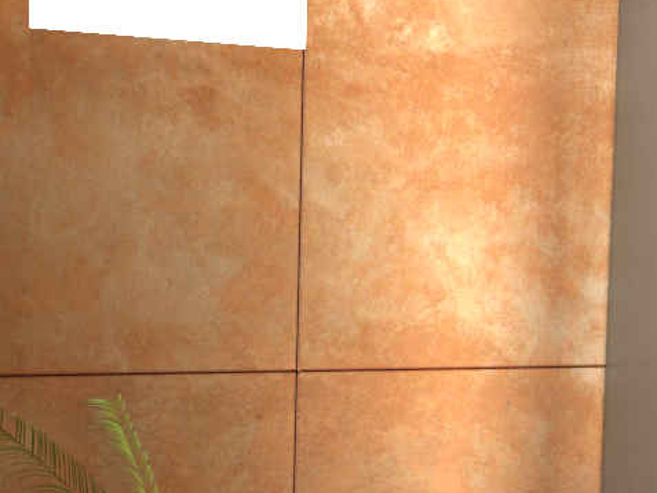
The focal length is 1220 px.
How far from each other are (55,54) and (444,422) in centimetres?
121

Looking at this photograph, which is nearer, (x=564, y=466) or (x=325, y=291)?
(x=325, y=291)

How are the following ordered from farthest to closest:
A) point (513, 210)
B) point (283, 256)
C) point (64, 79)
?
point (513, 210)
point (283, 256)
point (64, 79)

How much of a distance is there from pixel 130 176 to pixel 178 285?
25 cm

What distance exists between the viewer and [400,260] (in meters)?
2.82

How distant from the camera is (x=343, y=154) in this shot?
276 cm

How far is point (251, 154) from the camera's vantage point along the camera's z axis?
2.69 metres

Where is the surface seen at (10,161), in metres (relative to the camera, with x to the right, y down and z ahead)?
(-0.65, -0.17, 2.50)

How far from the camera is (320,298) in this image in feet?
9.01

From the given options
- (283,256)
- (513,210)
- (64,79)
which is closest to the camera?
(64,79)

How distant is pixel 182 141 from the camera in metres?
2.63

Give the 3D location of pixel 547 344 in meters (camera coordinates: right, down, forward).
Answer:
(0.53, 0.24, 2.96)

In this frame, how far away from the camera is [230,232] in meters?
2.67

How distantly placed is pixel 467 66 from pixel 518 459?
3.09 ft

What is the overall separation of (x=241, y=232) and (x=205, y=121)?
0.82 ft

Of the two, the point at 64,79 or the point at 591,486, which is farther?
the point at 591,486

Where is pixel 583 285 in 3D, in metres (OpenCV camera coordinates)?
(0.62, 0.10, 2.99)

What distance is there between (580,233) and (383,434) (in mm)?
696

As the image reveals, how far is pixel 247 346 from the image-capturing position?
2688 mm

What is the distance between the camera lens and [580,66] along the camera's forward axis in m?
2.98

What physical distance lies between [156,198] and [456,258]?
73 centimetres

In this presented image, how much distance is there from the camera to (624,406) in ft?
9.61

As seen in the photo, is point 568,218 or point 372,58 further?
point 568,218
